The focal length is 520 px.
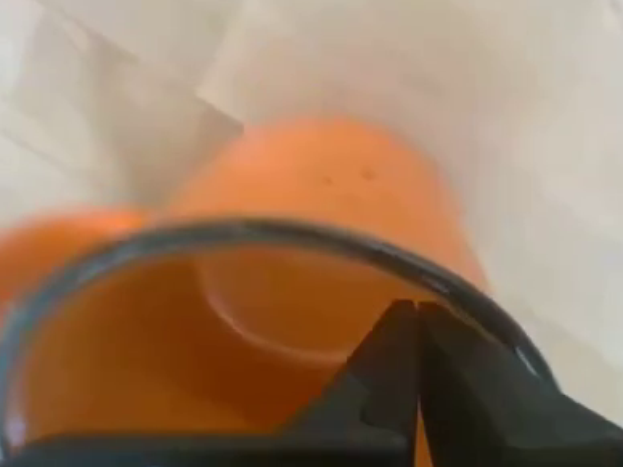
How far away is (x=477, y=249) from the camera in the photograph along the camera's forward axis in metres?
0.180

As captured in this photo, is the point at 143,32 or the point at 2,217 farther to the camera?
the point at 2,217

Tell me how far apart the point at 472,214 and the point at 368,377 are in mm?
117

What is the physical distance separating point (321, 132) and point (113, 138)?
69mm

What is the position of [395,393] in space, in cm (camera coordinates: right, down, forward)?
(1.1, 2.1, 6.7)

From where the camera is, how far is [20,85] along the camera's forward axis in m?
0.174

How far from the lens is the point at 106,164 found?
183 millimetres

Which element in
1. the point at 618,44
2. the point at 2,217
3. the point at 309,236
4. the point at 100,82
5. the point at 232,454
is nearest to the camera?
the point at 232,454

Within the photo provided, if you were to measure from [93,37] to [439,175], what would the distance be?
0.114 metres

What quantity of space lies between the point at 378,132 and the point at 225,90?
4.9 centimetres

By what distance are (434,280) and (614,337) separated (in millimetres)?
144

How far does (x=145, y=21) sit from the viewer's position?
16.0cm

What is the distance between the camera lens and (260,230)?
0.093 meters

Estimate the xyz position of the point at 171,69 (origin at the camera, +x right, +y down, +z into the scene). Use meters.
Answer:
(-0.042, -0.050, 0.166)

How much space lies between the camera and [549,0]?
0.142m

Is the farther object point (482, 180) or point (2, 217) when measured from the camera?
point (2, 217)

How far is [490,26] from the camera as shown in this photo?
0.483 ft

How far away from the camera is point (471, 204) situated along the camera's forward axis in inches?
6.81

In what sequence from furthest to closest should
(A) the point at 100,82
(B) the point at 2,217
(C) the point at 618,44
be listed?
(B) the point at 2,217 > (A) the point at 100,82 > (C) the point at 618,44

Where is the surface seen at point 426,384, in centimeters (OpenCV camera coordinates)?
(2.0, 2.6, 8.8)

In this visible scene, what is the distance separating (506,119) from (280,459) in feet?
0.484

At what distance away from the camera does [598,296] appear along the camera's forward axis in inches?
7.21
